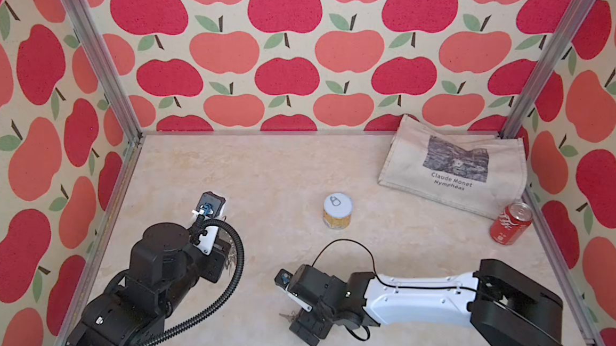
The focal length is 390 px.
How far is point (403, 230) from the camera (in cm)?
100.7
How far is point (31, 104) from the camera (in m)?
0.808
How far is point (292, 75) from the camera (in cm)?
112.7
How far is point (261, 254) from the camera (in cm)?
98.1
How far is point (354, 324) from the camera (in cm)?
61.7
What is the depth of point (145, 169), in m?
1.161
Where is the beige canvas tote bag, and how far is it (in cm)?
(414, 160), 106.0 cm
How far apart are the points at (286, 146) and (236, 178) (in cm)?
19.1
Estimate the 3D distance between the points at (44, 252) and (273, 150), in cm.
63.7
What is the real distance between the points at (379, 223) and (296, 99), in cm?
45.2
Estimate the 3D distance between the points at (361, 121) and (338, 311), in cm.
73.5
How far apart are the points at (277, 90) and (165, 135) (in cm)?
39.7
